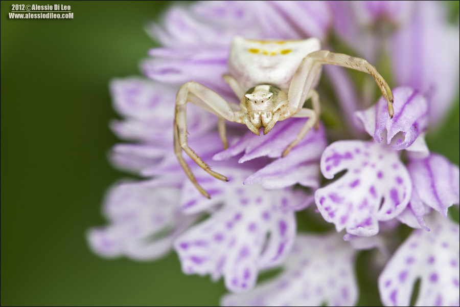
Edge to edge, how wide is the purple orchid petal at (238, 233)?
It's about 0.8 cm across.
